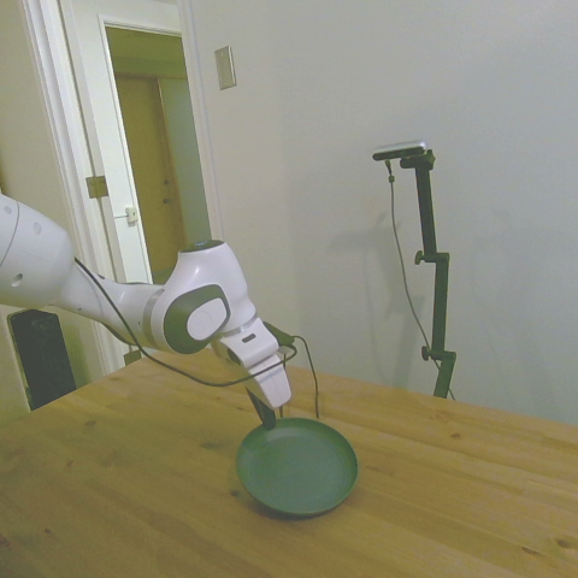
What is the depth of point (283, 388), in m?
0.693
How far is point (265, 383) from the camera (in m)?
0.679
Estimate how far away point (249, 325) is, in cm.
71.0
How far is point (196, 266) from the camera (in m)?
0.654
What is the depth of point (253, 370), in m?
0.679
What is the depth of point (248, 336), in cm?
70.1
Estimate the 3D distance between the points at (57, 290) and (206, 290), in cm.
20.2
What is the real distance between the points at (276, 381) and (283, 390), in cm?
2.1
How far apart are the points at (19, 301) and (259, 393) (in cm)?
37.6
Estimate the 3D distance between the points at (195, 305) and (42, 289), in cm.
19.8
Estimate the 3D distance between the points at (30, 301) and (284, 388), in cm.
37.2
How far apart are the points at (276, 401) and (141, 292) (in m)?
0.254
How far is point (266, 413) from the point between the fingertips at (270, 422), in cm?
3.2
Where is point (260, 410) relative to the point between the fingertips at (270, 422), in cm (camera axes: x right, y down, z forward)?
-1.8, -2.9, -2.9
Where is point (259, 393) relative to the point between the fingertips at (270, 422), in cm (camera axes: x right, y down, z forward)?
-2.1, -7.3, -10.2
